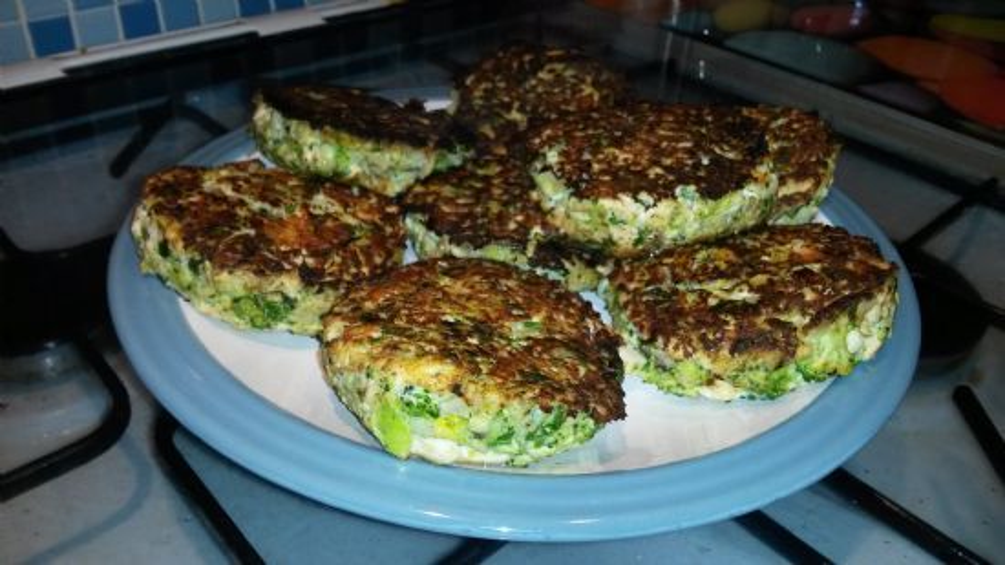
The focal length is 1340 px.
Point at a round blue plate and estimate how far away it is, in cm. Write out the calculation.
Location: (492, 489)
Edges: (147, 384), (848, 456)
Span in pixels = √((848 − 147)² + (456 − 384)²) = 705 px
Real span ≈ 21.6 cm
Depth = focal length × real span / span in pixels = 1340 × 21.6 / 705 = 41.1 cm
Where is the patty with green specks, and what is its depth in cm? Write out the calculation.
Location: (472, 364)
Edges: (322, 342), (618, 383)
Span in pixels = √((618 − 322)² + (383 − 342)²) = 299 px
Real span ≈ 9.4 cm
Depth = focal length × real span / span in pixels = 1340 × 9.4 / 299 = 42.1 cm
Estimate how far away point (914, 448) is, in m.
0.491
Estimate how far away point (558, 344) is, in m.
0.439
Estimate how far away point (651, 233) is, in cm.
49.4
